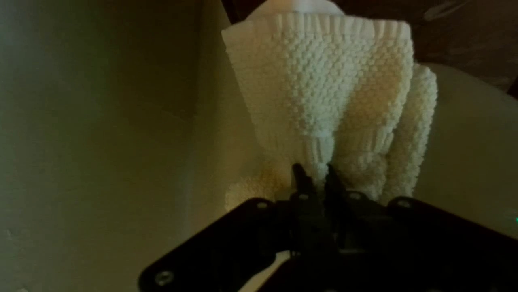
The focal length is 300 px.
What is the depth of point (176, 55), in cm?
50.5
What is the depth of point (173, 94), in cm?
47.5
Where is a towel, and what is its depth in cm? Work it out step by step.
Position in the image: (338, 91)
Opposite edges: (246, 105), (435, 101)
Size in pixels = √((435 − 246)² + (105 − 101)²) = 189 px
Actual size ≈ 10.0 cm
Depth = focal length × actual size ÷ size in pixels = 300 × 10.0 ÷ 189 = 15.9 cm
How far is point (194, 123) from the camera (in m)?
0.530
